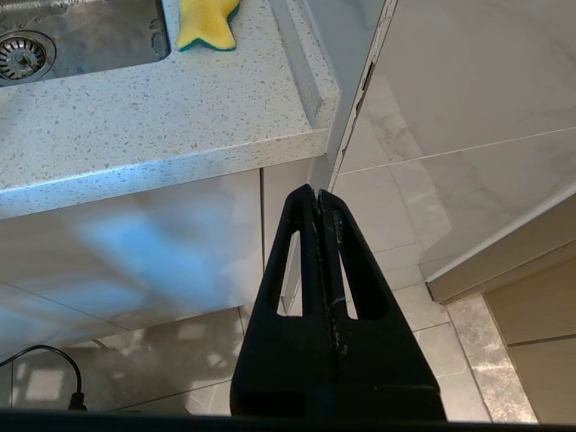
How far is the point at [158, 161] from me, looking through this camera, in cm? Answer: Looks like 28.3 cm.
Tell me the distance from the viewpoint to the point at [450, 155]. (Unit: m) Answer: About 0.365 m.
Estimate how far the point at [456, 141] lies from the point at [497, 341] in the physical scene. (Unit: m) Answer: Estimated: 0.905 m.
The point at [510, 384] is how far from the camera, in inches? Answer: About 40.2 in from the camera.
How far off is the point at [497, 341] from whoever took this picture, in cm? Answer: Depth: 103.5 cm.
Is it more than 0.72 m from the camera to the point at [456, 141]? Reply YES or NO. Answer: NO
